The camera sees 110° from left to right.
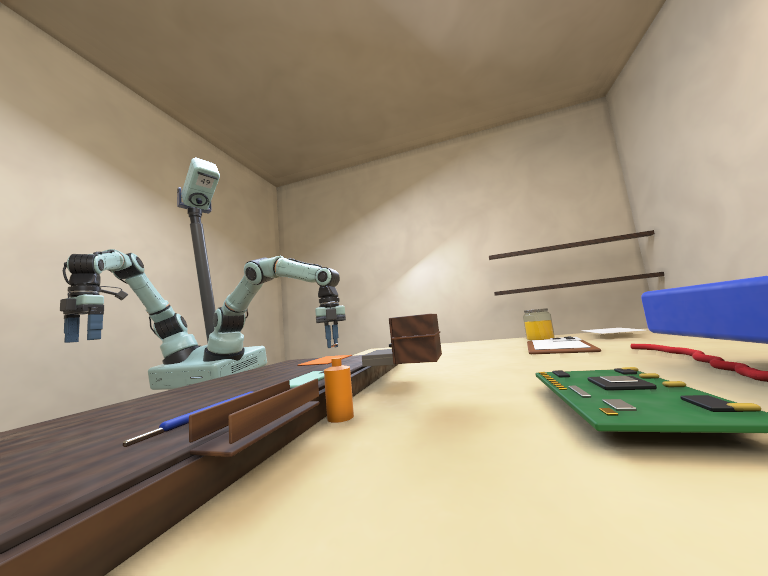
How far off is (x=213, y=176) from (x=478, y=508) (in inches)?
57.20

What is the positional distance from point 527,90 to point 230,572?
2.88 m

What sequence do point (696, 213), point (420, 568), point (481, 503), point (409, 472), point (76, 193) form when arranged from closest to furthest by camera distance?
1. point (420, 568)
2. point (481, 503)
3. point (409, 472)
4. point (76, 193)
5. point (696, 213)

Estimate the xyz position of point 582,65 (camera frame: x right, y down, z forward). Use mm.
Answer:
(1423, -1594, 1953)

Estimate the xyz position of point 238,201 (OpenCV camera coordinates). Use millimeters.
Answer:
(-1375, -817, 2574)

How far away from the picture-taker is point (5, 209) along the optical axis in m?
1.23

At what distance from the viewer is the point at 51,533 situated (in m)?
0.20

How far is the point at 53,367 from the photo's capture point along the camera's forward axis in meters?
1.30

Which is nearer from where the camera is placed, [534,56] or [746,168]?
[746,168]

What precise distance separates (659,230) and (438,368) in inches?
80.59

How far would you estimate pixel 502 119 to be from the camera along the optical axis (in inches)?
95.26

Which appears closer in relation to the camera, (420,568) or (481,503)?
(420,568)

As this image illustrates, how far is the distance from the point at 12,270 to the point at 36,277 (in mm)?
76

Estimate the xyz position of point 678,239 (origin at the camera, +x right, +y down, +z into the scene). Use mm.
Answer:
(1862, -307, 1723)

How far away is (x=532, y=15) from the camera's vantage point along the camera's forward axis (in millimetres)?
1586

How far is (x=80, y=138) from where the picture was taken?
1.51m

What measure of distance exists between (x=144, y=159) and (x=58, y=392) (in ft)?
4.77

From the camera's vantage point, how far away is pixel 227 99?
76.39 inches

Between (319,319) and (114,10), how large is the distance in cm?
194.5

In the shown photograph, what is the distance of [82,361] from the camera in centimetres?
140.1

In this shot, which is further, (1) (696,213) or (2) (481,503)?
(1) (696,213)

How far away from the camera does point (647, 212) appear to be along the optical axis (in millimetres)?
1964

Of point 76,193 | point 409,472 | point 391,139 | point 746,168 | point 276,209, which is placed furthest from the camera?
point 276,209
